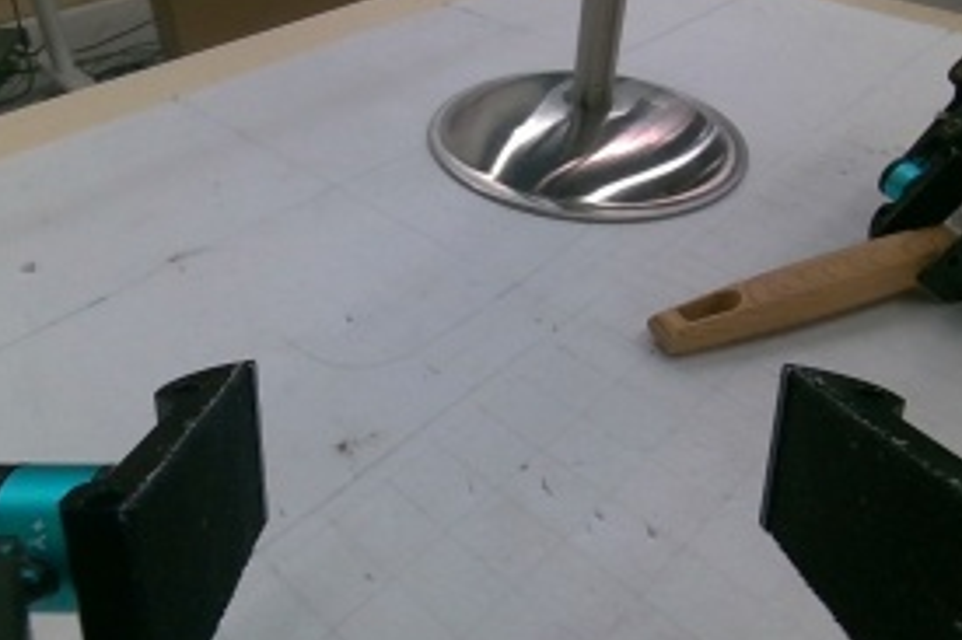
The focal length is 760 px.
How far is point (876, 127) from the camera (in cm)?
37.6
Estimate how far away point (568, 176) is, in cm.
32.7
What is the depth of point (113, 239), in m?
0.300
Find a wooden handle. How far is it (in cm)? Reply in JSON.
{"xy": [855, 278], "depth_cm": 26.0}
